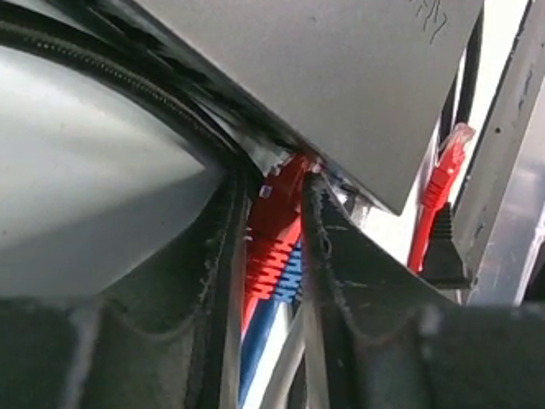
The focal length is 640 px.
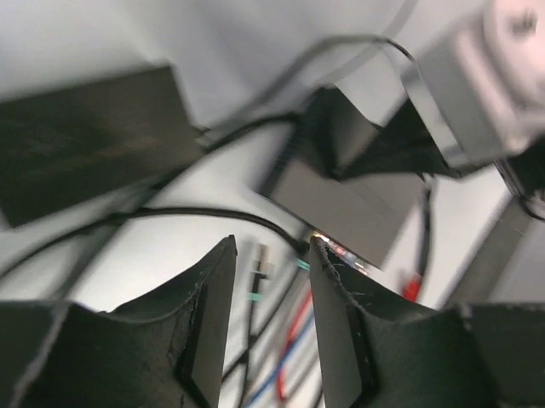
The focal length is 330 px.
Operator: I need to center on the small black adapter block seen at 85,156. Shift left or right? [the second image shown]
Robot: left
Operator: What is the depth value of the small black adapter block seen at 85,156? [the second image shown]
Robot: around 17.0cm
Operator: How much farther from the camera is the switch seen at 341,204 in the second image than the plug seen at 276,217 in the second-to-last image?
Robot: 13.2cm
